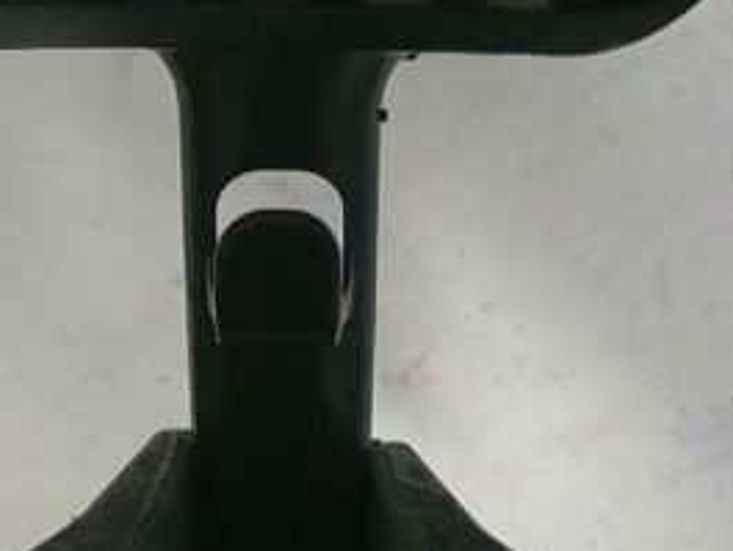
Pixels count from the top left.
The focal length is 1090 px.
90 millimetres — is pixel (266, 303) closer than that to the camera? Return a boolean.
false
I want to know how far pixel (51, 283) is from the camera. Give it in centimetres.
The camera is 19.5 centimetres from pixel (51, 283).
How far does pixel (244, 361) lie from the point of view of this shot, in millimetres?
Roughly 122 millimetres from the viewpoint.
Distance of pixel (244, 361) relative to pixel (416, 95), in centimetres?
The distance is about 7.5 centimetres.
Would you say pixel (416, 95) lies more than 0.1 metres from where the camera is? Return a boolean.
true
